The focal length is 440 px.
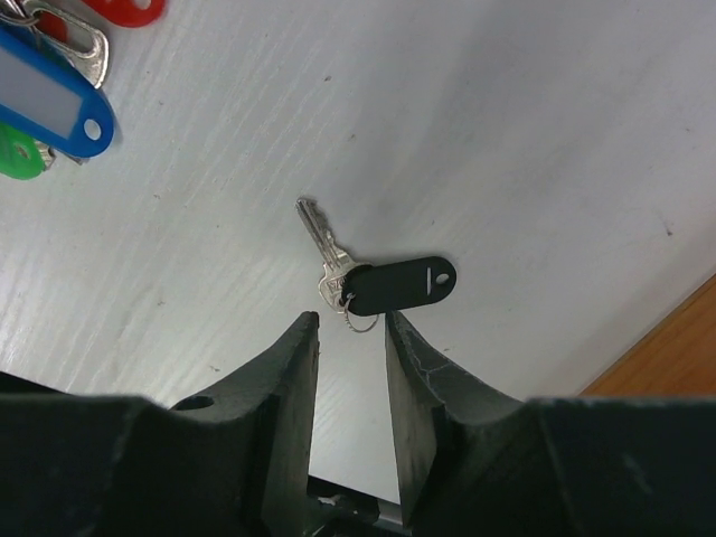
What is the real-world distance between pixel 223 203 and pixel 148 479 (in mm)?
133

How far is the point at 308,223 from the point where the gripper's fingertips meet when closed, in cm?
4.0

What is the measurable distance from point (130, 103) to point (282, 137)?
4.8 centimetres

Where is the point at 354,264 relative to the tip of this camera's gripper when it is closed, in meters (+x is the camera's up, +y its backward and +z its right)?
(0.019, -0.026, 0.000)

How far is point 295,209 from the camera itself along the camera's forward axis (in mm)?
162

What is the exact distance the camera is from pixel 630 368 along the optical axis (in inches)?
8.40

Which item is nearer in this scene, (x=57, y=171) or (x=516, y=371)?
(x=57, y=171)

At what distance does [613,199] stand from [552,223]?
0.086 feet

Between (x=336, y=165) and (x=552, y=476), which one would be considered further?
(x=336, y=165)

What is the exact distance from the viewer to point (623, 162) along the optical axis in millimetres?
168

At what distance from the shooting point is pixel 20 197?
14.7 centimetres

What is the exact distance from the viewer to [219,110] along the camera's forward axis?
0.465ft

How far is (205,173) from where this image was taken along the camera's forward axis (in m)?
0.15

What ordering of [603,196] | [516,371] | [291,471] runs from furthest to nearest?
[516,371], [603,196], [291,471]

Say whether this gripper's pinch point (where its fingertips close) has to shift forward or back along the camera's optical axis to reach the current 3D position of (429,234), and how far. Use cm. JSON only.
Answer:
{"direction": "forward", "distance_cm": 2.4}

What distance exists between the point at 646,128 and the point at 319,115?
0.12 metres

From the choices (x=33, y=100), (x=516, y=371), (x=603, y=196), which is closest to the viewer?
(x=33, y=100)

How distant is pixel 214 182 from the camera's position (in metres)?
0.15

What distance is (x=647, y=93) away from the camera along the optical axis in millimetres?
156

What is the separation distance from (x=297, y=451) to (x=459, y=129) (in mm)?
119

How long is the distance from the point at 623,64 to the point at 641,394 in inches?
5.75

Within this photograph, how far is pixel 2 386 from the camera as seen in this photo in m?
0.18

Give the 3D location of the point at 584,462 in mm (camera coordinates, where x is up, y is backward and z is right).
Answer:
(-14, -31, 16)

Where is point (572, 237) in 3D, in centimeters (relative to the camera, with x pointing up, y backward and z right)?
(1.4, -18.2, 9.0)

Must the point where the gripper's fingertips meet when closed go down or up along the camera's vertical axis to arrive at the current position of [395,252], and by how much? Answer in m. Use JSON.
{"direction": "up", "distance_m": 0.024}

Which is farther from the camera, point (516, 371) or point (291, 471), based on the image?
point (516, 371)

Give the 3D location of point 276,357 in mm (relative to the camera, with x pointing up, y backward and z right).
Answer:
(-20, -100, -19)
